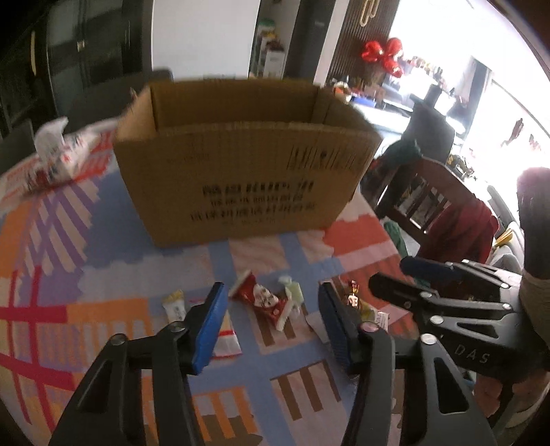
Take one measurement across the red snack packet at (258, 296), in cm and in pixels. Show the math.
Actual span: about 6.4 cm
Endpoints: (236, 281), (288, 316)
Span in pixels = sqrt((288 - 236)^2 + (316 - 281)^2) = 63 px
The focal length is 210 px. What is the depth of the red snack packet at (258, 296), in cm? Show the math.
Distance from the camera = focal length * actual span / span in pixels = 210 * 6.4 / 63 = 21.3 cm
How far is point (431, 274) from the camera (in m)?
0.141
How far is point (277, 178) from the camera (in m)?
0.179
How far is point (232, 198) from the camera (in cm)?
18.6
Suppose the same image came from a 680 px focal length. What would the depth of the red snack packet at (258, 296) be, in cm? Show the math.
Distance from the camera = focal length * actual span / span in pixels = 680 * 6.4 / 63 = 69.1 cm
